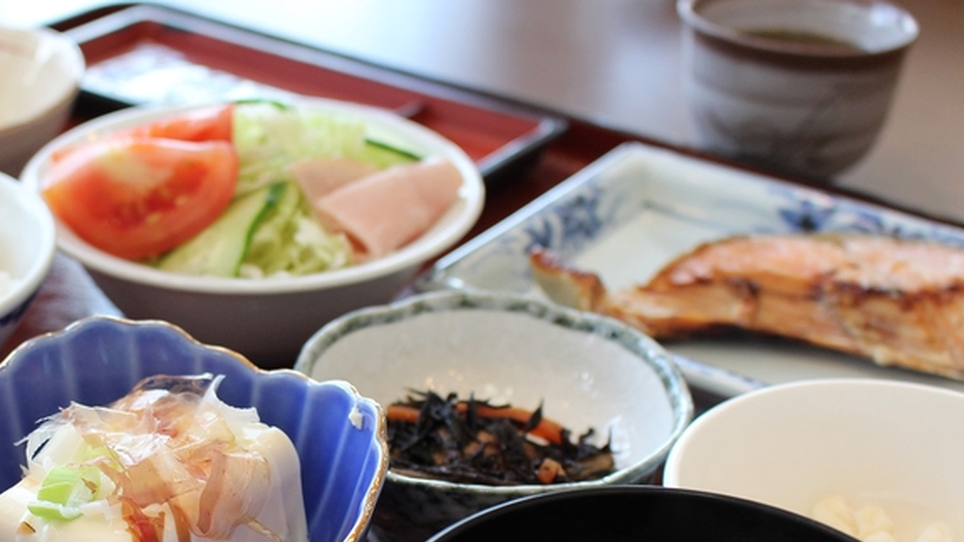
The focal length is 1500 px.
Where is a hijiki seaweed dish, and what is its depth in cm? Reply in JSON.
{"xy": [488, 443], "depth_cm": 40.0}
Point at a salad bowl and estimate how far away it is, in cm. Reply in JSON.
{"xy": [265, 297], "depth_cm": 42.9}
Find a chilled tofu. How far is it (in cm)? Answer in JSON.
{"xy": [134, 532], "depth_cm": 31.3}
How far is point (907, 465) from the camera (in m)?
0.37
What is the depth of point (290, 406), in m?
0.36
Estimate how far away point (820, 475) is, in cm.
37.2
